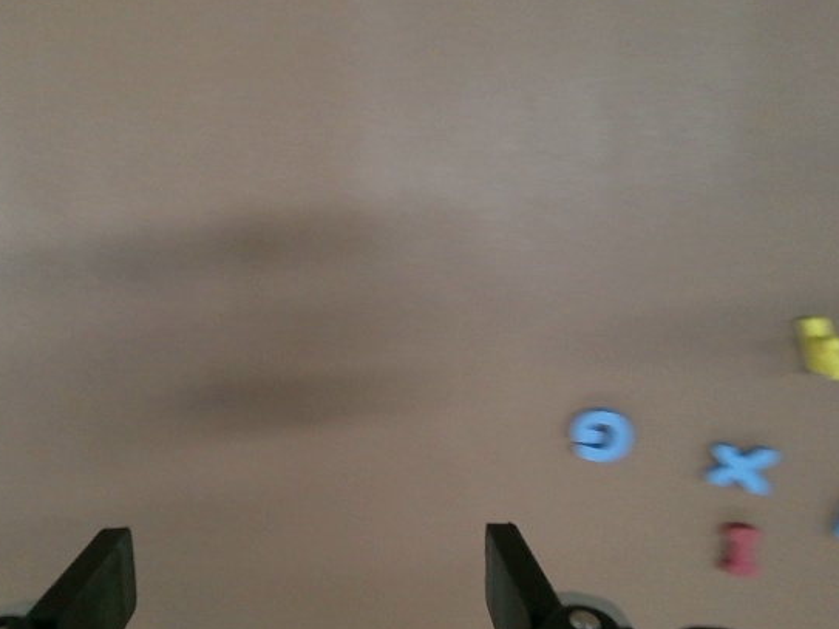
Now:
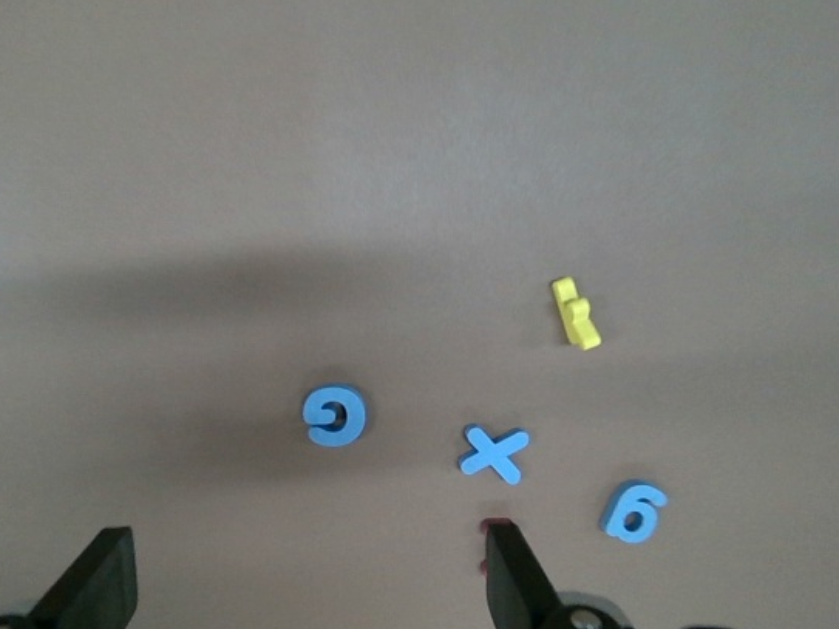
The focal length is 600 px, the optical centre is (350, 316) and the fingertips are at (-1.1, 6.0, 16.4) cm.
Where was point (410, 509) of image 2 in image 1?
[659, 513]
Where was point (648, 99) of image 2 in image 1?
out of view
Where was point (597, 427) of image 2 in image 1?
[836, 446]
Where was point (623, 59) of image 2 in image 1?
out of view
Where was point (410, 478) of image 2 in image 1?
[660, 487]
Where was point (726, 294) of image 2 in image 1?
out of view
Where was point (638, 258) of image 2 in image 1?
out of view
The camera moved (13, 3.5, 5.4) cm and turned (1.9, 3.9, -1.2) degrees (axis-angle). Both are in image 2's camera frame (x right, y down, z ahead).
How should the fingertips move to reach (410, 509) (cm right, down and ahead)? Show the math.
Match in image 1: (659, 513)
Lens distortion: small
Without the rotation = (659, 513) rotated by (-1.9, -3.9, 1.2) degrees = (608, 535)
Shift in x = 608 - 410 = 198 px
Pixels from centre = 608 - 350 = 258 px
Depth = (focal length × move right - pixels from centre × move ahead) / shift = (600 × 13 - 258 × 5.4) / 198 = (7800 - 1393.2) / 198 = 6406.8 / 198 = 32.4 cm
Right of the camera = (x - centre x) × depth / focal length = (410 - 350) × 32.4 / 600 = 3.2 cm
Down from the camera = (y - centre y) × depth / focal length = (509 - 316) × 32.4 / 600 = 10.4 cm
Offset = (right, down, depth) - fingertips = (3.2, 10.4, 32.4) - (-1.1, 6.0, 16.4) = (4.3, 4.4, 16.0) cm
Is that point where the fingertips would close? no
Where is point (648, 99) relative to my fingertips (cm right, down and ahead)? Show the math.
Match in image 1: out of view, so can't triangulate
Estimated depth ≈ 28.3 cm
Right of the camera ≈ 14.2 cm
Down from the camera ≈ -10.3 cm
Offset = (right, down, depth) - fingertips = (14.2, -10.3, 28.3) - (-1.1, 6.0, 16.4) = (15.3, -16.3, 11.9) cm
Is that point where the fingertips would close? no
